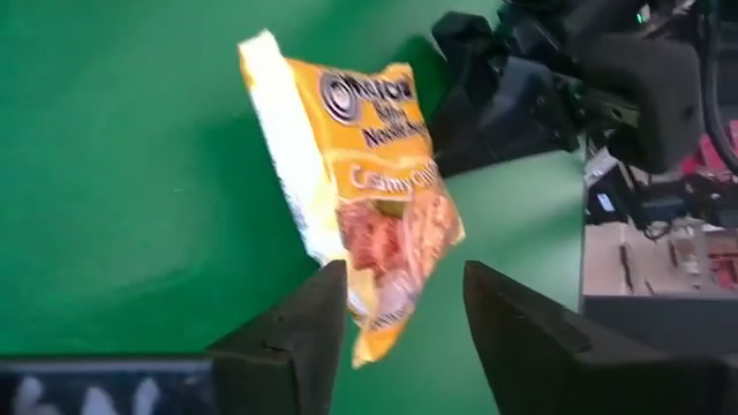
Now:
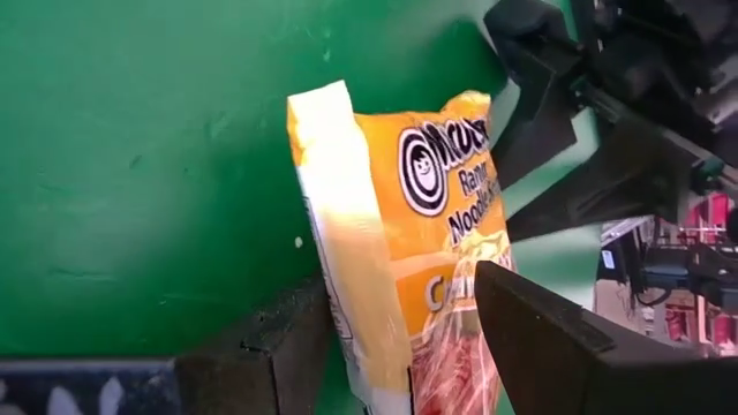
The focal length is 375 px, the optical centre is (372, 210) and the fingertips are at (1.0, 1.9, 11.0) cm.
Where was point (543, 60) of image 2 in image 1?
[465, 43]
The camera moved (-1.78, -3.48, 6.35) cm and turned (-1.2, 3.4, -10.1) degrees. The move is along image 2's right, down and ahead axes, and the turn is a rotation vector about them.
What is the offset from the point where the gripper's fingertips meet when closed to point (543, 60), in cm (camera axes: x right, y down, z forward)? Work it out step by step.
Match in image 1: (465, 43)
Lens distortion: small
Without the rotation = (465, 43) rotated by (1.2, -3.4, 10.1) degrees = (471, 53)
Parallax in x = 471 - 543 = -72 px
Pixels from centre = 471 - 372 = 99 px
Depth = (focal length * move right - pixels from centre * move ahead) / parallax = (375 * (-1.78) - 99 * 6.35) / (-72) = (-667.5 - 628.65) / (-72) = -1296.15 / (-72) = 18.0 cm
Right of the camera ≈ 8.4 cm
Down from the camera ≈ -7.3 cm
Offset = (right, down, depth) - fingertips = (8.4, -7.3, 18.0) - (1.0, 1.9, 11.0) = (7.4, -9.2, 7.0) cm
Is that point where the fingertips would close? no
